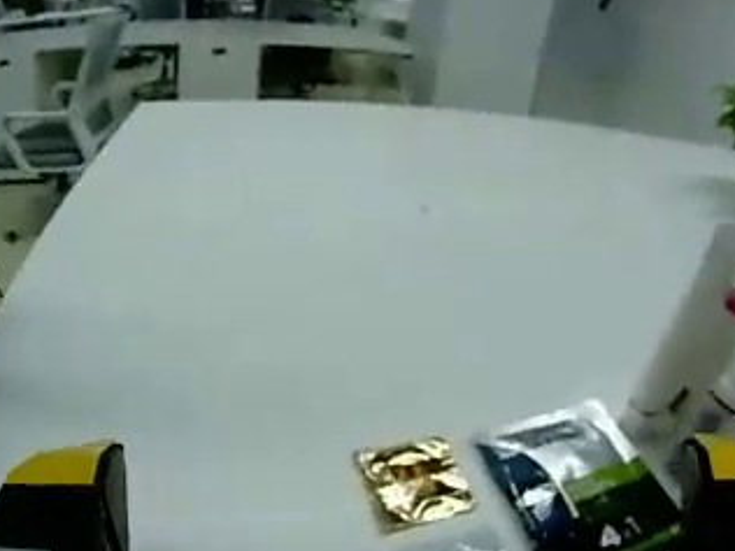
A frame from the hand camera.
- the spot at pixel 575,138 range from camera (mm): 1100
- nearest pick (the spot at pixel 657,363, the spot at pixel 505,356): spot at pixel 657,363
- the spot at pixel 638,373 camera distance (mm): 397
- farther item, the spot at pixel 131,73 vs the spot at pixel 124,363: spot at pixel 131,73
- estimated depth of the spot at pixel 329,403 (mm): 349
